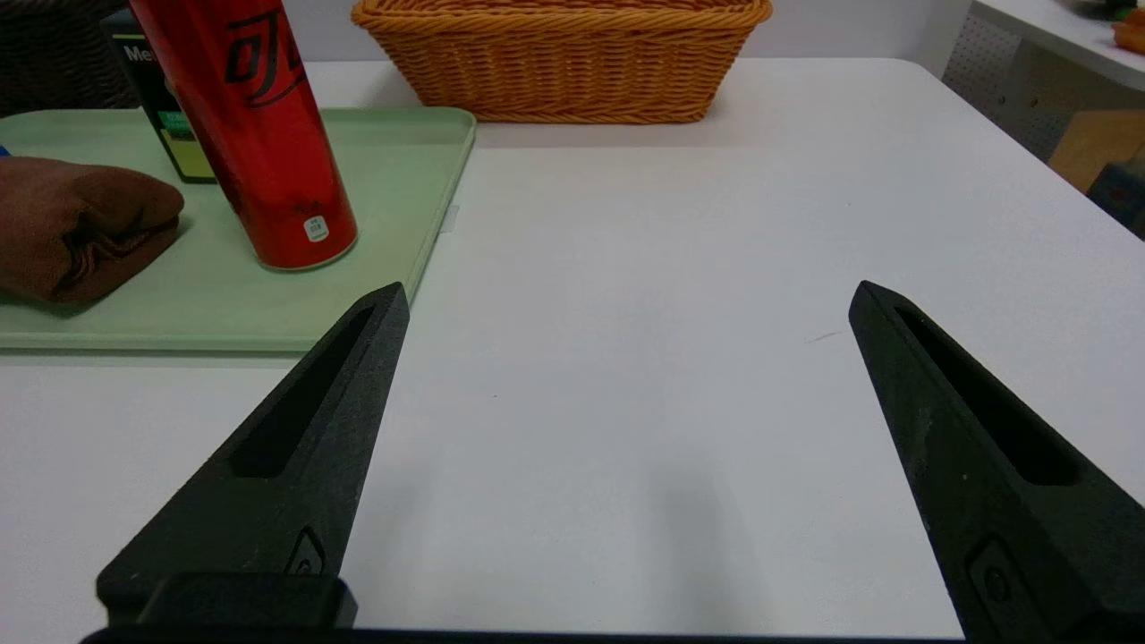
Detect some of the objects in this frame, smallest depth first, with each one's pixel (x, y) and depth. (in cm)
- red can: [236, 72]; 24.3 cm
- brown cloth: [70, 233]; 27.9 cm
- black green box: [127, 38]; 32.4 cm
- green tray: [401, 170]; 39.6 cm
- brown wicker basket: [538, 61]; 41.2 cm

